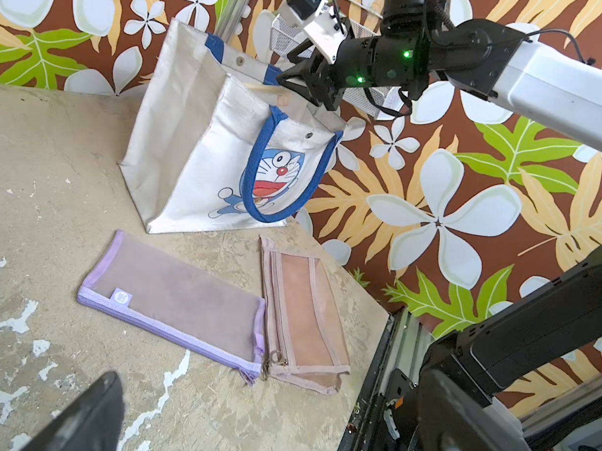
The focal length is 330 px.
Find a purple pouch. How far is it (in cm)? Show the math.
Location: (143, 286)
Edges: (97, 265), (264, 344)
Apparent size = sqrt((264 - 97)^2 + (344 - 265)^2) = 185 px
Actual size ≈ 22.3 cm
Distance from the camera = focal length * actual size / apparent size = 330 * 22.3 / 185 = 39.8 cm
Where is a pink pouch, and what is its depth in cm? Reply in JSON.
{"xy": [305, 347], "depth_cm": 44.6}
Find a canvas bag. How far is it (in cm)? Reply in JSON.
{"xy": [227, 135], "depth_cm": 42.8}
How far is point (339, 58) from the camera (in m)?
0.423
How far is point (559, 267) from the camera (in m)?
0.576
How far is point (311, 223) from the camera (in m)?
0.814
